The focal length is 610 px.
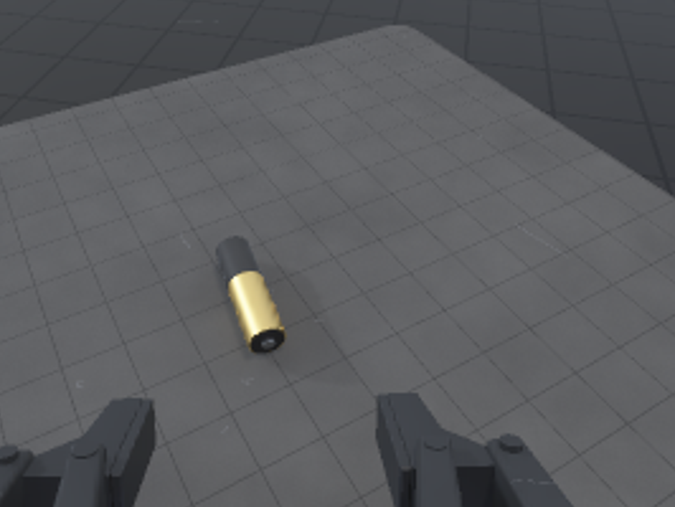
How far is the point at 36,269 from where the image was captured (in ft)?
0.81

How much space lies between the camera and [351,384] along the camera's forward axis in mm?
217

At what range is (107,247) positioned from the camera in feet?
0.85

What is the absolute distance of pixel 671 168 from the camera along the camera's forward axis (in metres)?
0.32

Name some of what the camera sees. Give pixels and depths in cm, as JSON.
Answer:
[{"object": "battery", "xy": [249, 295], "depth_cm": 22.5}]

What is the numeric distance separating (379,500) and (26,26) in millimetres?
391

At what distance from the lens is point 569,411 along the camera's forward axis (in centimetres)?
21.3

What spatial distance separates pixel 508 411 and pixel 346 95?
20.9 centimetres

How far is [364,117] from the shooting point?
1.102 feet

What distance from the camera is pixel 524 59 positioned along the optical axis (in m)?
0.39

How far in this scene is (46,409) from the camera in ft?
0.67

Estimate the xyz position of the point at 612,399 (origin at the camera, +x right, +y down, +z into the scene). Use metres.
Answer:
(0.094, 0.050, 0.217)

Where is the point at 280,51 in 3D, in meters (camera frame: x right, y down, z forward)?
(-0.038, -0.131, 0.392)
